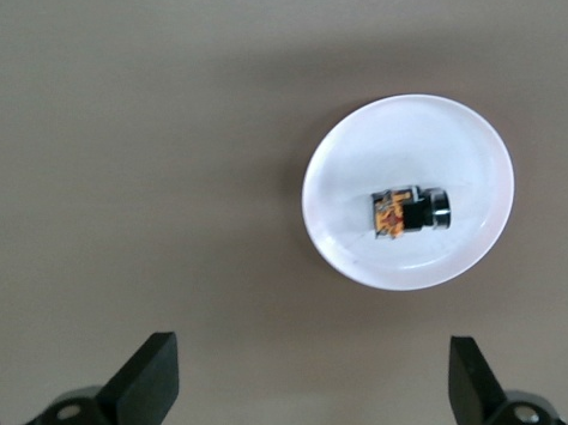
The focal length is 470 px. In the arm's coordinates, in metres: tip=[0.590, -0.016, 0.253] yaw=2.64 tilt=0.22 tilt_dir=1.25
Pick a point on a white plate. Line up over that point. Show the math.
White plate: pixel (405, 140)
Spot straight below the gripper: (319, 158)
Offset right in the picture ~ 0.075 m
Offset up in the picture ~ 0.009 m
Picture right, in the arm's axes = (cos(yaw), sin(yaw)) = (cos(2.64), sin(2.64)) = (-0.877, 0.481)
Picture up, in the arm's axes = (-sin(yaw), cos(yaw)) = (-0.481, -0.877)
Move = offset right * picture right + offset up * picture up = 0.075 * (-0.877, 0.481) + 0.009 * (-0.481, -0.877) = (-0.070, 0.028) m
Target = tip + move = (0.590, -0.016) + (-0.070, 0.028) = (0.520, 0.012) m
Length of the move = sqrt((-0.070)**2 + 0.028**2) = 0.075 m
Already lined up (within 0.02 m)? 0.075 >= 0.02, so no
